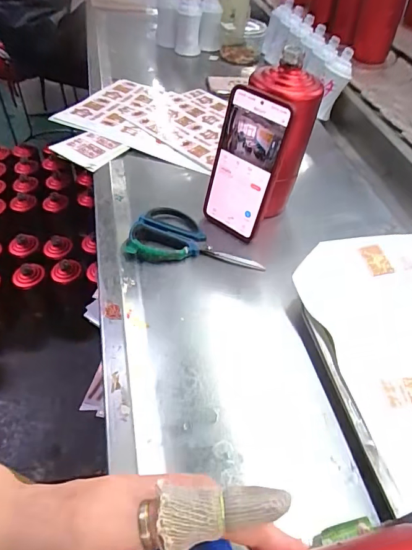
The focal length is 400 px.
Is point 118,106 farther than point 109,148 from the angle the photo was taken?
Yes

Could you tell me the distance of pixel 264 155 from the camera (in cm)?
45.6

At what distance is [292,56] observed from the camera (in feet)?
1.442

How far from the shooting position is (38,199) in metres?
1.221

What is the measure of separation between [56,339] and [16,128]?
4.276 ft

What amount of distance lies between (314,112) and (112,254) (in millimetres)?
288

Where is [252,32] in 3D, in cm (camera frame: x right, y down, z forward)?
(11.3, -58.7, 97.9)

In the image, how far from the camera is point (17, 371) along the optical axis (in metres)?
1.051

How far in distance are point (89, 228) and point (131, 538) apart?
110.1 centimetres

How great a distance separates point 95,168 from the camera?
1.924ft

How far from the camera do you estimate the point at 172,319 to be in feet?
1.390

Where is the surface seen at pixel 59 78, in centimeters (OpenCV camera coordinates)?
(-52.6, -70.3, 144.7)

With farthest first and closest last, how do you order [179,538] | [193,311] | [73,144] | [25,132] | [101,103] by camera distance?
[25,132]
[101,103]
[73,144]
[193,311]
[179,538]

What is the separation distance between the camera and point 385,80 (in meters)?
0.887

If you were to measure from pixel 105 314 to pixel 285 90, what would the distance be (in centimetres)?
31.3

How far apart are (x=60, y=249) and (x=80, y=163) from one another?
0.546 meters

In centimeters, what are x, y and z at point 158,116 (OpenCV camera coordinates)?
(-8.4, -28.2, 71.9)

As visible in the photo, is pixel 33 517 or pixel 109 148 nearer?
pixel 33 517

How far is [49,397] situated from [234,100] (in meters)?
0.906

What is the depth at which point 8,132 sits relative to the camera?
77.41 inches

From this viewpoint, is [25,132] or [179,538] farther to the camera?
[25,132]

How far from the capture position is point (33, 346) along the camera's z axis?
3.471 ft

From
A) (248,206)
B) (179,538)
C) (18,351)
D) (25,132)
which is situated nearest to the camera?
(179,538)
